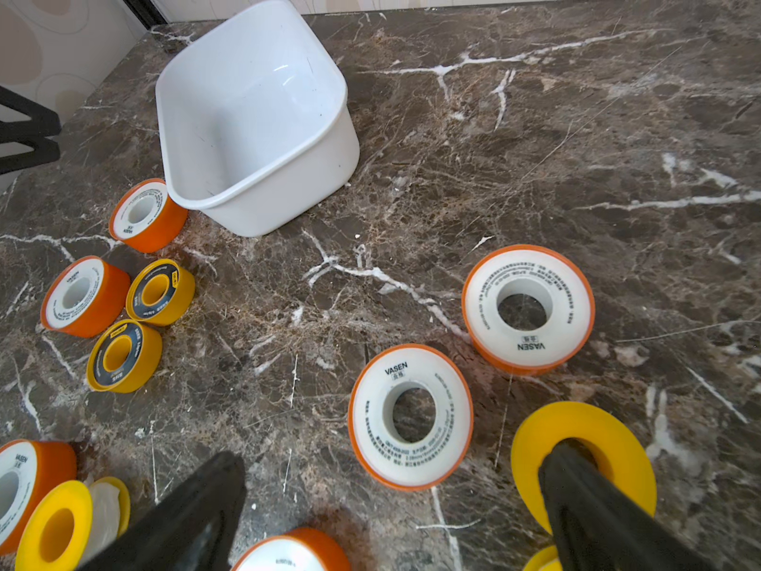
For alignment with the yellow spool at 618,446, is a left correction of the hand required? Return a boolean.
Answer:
false
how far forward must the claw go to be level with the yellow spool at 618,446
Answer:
3.9 centimetres in the pointing direction.
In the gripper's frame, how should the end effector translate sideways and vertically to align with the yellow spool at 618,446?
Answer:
The gripper should go 10.4 centimetres right and 4.1 centimetres down.
